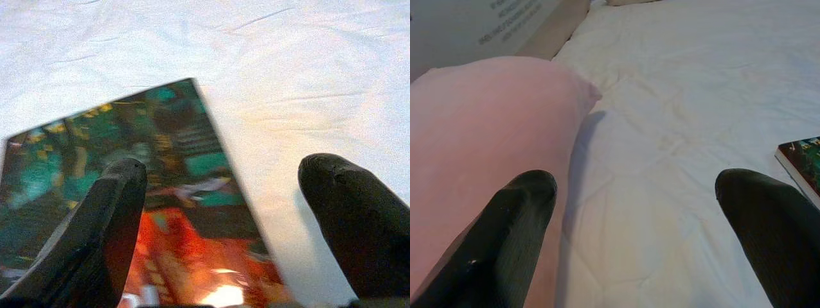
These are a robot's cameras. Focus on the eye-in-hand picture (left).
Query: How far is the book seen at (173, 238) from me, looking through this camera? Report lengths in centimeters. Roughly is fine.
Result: 13 centimeters
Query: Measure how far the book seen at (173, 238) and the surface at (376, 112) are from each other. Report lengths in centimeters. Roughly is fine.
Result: 15 centimeters
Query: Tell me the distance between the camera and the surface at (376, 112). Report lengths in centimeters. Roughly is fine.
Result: 16 centimeters
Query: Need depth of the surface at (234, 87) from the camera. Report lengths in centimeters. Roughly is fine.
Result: 20 centimeters
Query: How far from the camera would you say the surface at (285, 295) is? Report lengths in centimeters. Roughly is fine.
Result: 11 centimeters
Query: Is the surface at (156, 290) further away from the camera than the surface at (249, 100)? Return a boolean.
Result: false
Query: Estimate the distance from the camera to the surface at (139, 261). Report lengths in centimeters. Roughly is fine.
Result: 13 centimeters
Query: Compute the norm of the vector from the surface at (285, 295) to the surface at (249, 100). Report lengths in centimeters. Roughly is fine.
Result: 12 centimeters
